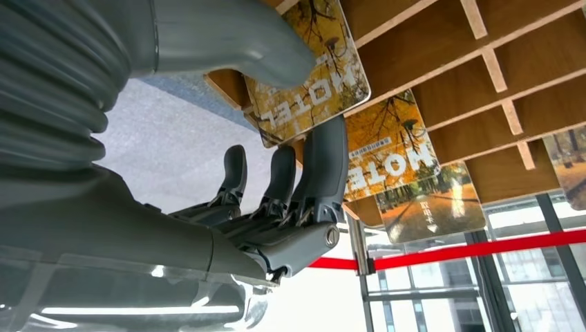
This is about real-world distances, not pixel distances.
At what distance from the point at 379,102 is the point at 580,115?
0.263ft

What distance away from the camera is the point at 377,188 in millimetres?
152

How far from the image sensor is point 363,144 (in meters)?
0.16

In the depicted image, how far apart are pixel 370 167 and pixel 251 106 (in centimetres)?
6.9

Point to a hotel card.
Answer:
[314, 76]

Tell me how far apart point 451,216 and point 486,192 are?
22 millimetres

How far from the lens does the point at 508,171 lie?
15.5cm

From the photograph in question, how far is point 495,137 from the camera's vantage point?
0.14 metres

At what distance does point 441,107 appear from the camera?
0.449 ft

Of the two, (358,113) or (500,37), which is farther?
(358,113)

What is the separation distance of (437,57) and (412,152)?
4.4 cm

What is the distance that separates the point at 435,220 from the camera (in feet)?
0.56

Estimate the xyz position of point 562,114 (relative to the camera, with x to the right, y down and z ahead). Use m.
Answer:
(0.114, -0.023, 0.124)

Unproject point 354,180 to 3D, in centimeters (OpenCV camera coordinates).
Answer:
(3.3, 0.5, 15.8)

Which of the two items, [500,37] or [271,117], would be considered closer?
[500,37]

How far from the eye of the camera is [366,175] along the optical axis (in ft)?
0.51

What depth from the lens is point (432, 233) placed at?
17.5cm
